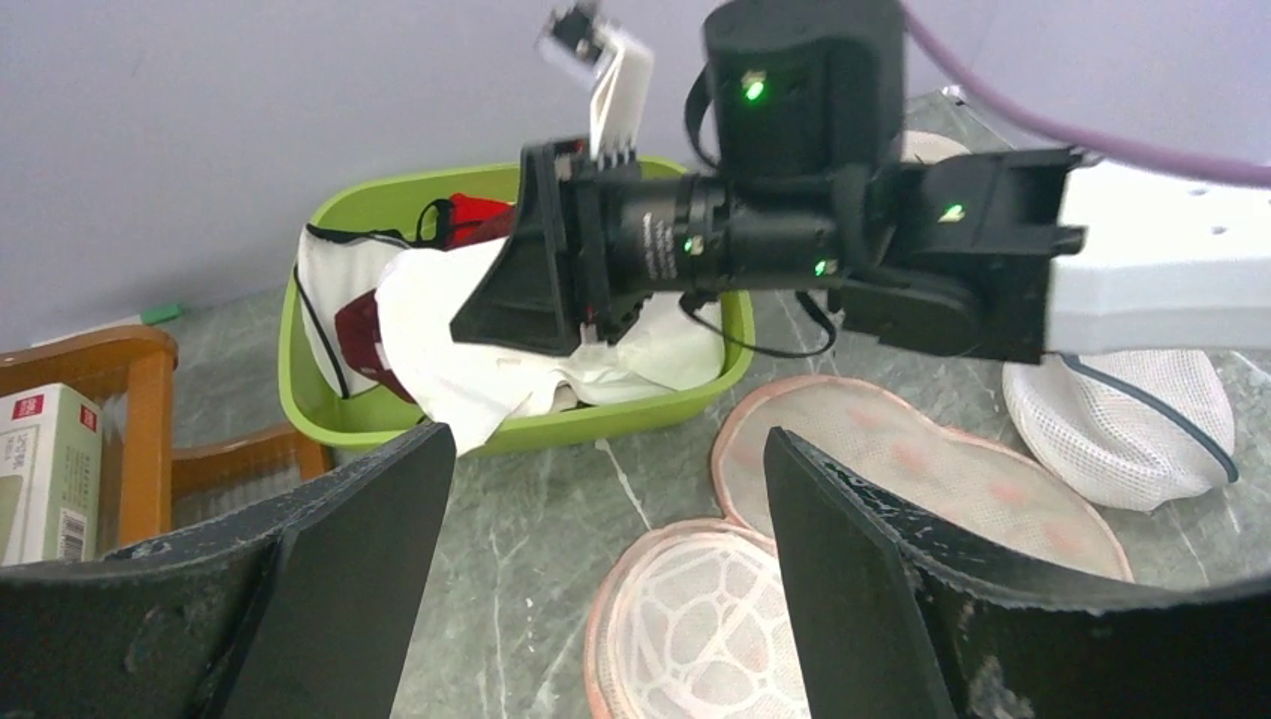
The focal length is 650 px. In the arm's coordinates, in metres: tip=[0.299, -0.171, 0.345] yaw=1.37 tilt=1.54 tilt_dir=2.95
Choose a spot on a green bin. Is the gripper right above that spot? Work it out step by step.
Green bin: pixel (358, 415)
Where the gripper would land: (617, 695)
Offset right in the image: about -0.216 m
Offset up in the image: about 0.202 m
Image right, in the arm's axes = (cos(yaw), sin(yaw)) = (cos(1.37), sin(1.37)) = (0.199, 0.980)
Image up, in the arm's axes = (-sin(yaw), cos(yaw)) = (-0.980, 0.199)
Move = offset right * image right + offset up * image up = -0.216 * (0.199, 0.980) + 0.202 * (-0.980, 0.199) = (-0.241, -0.171) m
New position = tip + move = (0.299, -0.171) + (-0.241, -0.171) = (0.058, -0.342) m
Length of the move = sqrt((-0.241)^2 + (-0.171)^2) = 0.296 m
Lined up (within 0.02 m)? 0.296 >= 0.02, so no
